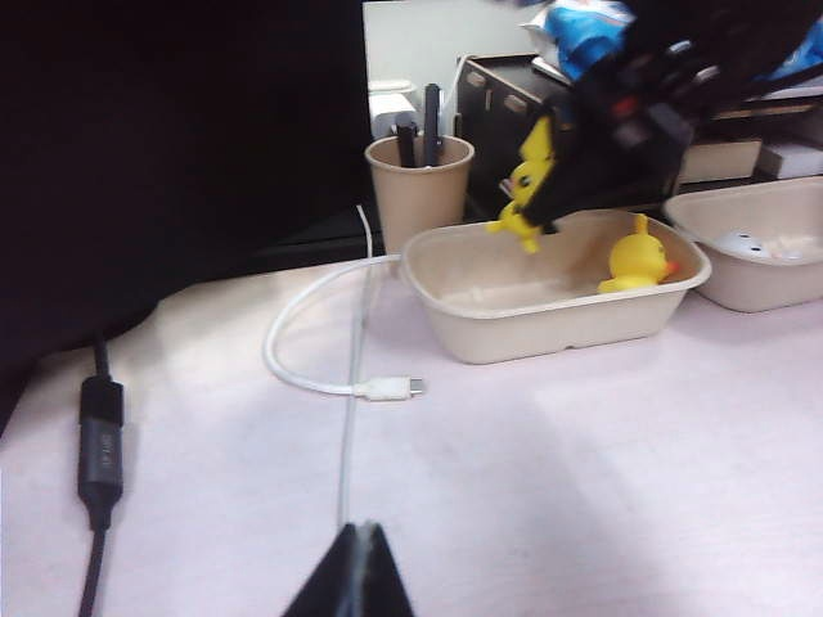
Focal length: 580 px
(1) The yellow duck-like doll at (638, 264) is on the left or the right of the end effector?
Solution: right
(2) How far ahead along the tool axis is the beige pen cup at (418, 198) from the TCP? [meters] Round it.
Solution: 0.31 meters
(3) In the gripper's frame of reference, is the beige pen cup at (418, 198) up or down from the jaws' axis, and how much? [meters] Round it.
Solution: down: 0.04 meters
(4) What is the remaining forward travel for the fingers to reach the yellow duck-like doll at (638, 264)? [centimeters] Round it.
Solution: 27 centimeters
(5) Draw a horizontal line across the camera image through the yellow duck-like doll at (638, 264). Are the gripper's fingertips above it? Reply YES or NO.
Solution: NO
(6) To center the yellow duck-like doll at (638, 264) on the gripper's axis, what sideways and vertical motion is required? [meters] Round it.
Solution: right: 0.14 meters, then down: 0.07 meters
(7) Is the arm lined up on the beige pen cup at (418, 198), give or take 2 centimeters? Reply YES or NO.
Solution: NO
